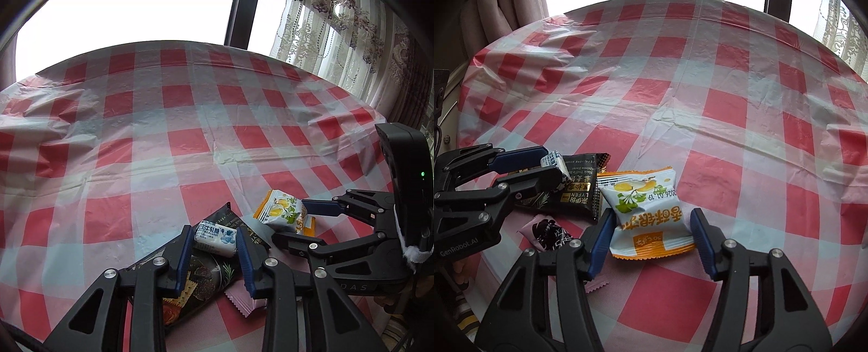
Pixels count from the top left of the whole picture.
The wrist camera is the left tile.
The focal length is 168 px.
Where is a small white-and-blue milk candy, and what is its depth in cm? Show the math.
Location: (216, 238)
Edges: (212, 253), (219, 224)
Size in pixels = √((219 - 212)² + (253 - 224)²) = 30 px
Physical size ≈ 2.3 cm
Distance from the camera = focal length · physical size / size in pixels = 168 · 2.3 / 30 = 12.9 cm
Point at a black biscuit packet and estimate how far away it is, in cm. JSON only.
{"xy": [209, 276], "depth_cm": 11.3}
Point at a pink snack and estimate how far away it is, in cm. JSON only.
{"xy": [241, 300], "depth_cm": 10.2}
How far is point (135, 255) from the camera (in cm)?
12.7
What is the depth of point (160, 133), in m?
0.24
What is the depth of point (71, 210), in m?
0.14
